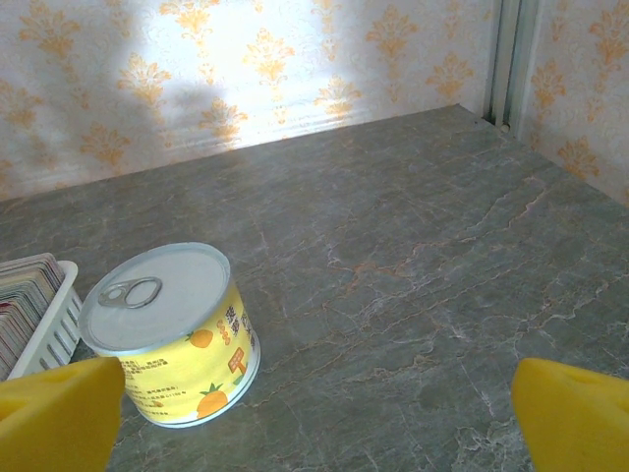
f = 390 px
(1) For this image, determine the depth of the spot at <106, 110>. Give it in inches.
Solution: 17.1 in
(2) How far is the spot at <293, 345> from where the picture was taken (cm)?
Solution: 22.7 cm
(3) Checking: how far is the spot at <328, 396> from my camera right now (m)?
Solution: 0.198 m
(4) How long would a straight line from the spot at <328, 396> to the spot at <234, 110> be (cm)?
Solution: 36.5 cm
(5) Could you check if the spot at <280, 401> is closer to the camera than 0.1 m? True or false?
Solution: false
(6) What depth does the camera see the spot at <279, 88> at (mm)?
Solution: 454 mm
